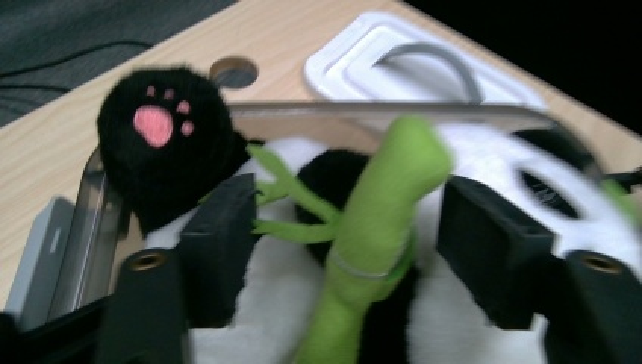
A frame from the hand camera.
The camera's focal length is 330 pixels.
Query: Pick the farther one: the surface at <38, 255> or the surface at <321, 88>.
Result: The surface at <321, 88>.
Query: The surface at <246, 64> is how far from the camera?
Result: 35.2cm.
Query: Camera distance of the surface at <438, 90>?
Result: 36.1cm.
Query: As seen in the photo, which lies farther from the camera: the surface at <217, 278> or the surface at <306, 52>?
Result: The surface at <306, 52>.
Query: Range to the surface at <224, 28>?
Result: 36.9cm.
